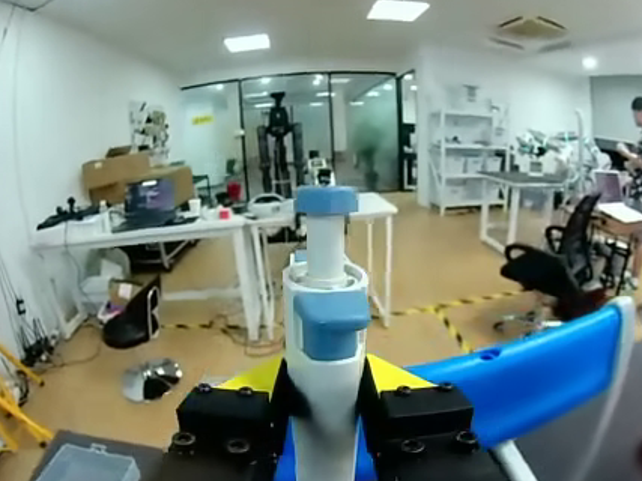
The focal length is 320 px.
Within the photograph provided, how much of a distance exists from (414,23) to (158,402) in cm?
449.7

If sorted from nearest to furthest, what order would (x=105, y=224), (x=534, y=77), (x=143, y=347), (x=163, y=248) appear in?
(x=105, y=224)
(x=143, y=347)
(x=163, y=248)
(x=534, y=77)

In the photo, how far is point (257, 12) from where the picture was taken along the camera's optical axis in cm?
283.1

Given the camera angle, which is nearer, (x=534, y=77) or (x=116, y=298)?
(x=116, y=298)

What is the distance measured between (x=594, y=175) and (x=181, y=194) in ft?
12.050

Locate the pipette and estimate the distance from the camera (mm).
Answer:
[325,313], 84 mm

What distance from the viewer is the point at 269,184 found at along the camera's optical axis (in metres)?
2.995

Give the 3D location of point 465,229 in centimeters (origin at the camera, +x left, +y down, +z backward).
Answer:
(-172.3, -13.4, -354.7)

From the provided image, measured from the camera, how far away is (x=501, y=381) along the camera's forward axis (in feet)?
0.473

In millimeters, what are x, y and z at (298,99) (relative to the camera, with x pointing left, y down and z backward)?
(400, -2484, -5255)

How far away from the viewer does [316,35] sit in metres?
3.801

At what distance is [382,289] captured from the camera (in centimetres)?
234.6

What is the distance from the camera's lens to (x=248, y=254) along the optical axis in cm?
174.4

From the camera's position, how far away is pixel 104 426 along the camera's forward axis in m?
1.104

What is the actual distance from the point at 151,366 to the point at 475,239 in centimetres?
322.8

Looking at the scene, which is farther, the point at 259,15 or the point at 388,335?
the point at 259,15

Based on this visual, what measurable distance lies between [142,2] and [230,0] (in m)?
0.898

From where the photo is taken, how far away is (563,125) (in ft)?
13.635
